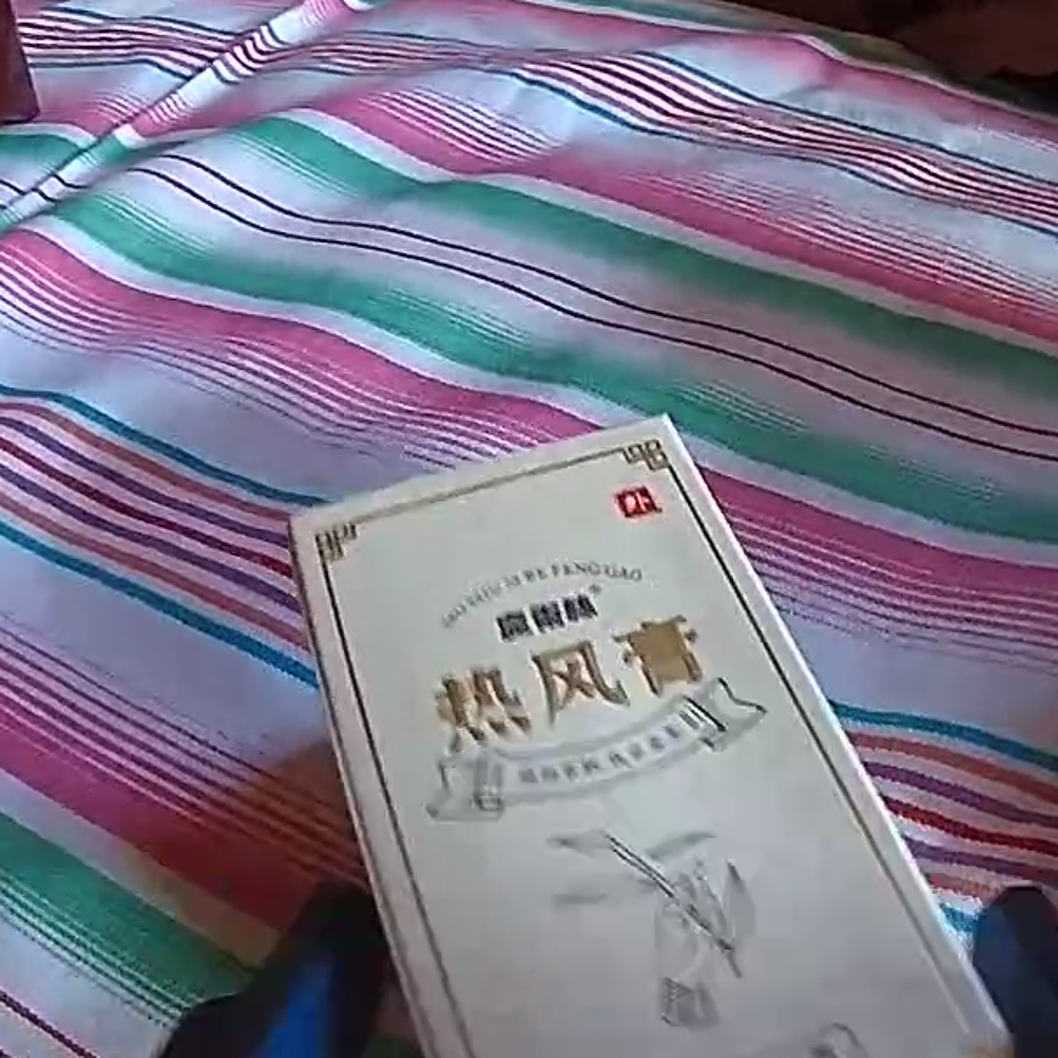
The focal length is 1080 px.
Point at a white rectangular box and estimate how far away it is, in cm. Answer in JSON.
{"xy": [693, 997], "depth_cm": 9.4}
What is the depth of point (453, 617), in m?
0.117
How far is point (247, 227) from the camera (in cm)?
23.7
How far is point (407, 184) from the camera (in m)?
0.251
